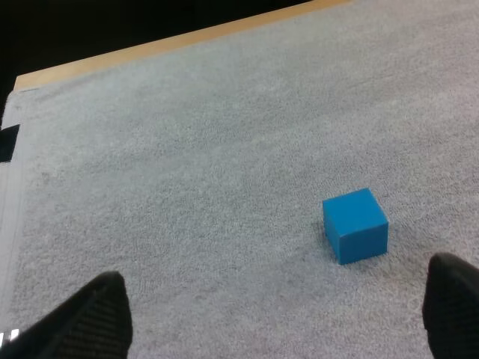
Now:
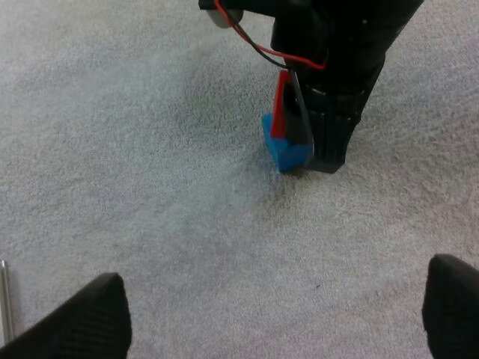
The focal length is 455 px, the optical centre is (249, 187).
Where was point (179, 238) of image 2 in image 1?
[221, 330]
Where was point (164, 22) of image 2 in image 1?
[230, 120]
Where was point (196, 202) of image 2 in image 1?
[244, 290]
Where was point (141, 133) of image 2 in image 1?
[193, 216]
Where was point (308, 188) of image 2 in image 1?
[374, 285]
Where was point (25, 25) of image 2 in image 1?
[101, 118]
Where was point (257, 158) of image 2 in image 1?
[315, 248]
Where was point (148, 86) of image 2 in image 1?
[207, 173]
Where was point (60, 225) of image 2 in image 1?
hidden
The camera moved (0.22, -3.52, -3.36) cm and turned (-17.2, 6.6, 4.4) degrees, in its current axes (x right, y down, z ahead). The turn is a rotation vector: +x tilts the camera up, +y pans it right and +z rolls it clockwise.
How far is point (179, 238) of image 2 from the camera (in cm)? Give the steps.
In image 1: (221, 330)
Lens distortion: small
With the camera's turn undone = (221, 330) rotated by (17.2, -6.6, -4.4) degrees = (176, 193)
Shift in y = 193 - 238 = -45 px
Pixels from centre = 193 - 187 = 6 px
Depth = (focal length × move down - pixels from centre × move ahead) / shift = (455 × (-3.52) - 6 × (-3.36)) / (-45) = (-1601.6 - (-20.16)) / (-45) = -1581.44 / (-45) = 35.1 cm
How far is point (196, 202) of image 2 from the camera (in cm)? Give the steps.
In image 1: (244, 290)
Lens distortion: small
With the camera's turn undone = (244, 290) rotated by (17.2, -6.6, -4.4) degrees = (194, 154)
Shift in y = 154 - 202 = -48 px
Pixels from centre = 154 - 187 = -33 px
Depth = (focal length × move down - pixels from centre × move ahead) / shift = (455 × (-3.52) - (-33) × (-3.36)) / (-48) = (-1601.6 - 110.88) / (-48) = -1712.48 / (-48) = 35.7 cm
